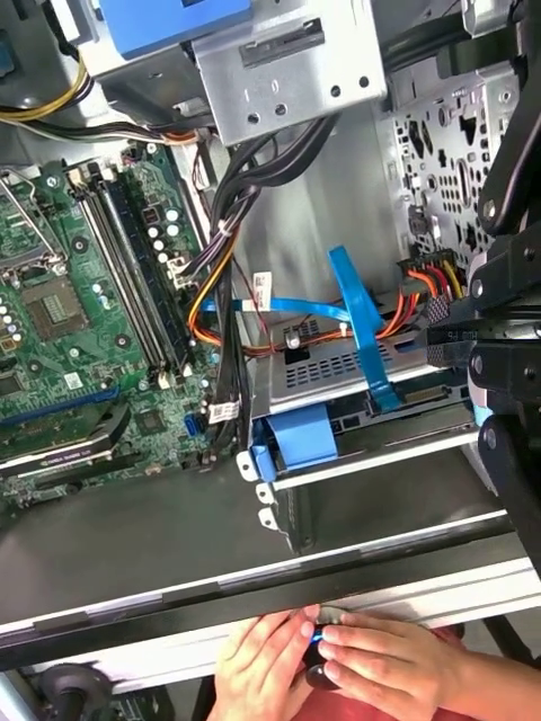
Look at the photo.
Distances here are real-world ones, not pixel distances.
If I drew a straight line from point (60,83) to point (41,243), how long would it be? 104 millimeters
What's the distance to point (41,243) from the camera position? 313 millimeters
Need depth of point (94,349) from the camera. 345 millimeters
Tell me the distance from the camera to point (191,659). 511 millimeters
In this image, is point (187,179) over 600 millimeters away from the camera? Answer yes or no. no
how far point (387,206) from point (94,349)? 246 millimeters
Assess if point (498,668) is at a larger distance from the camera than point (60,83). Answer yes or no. yes
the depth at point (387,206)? 325 millimeters
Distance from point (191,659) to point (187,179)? 514 millimeters
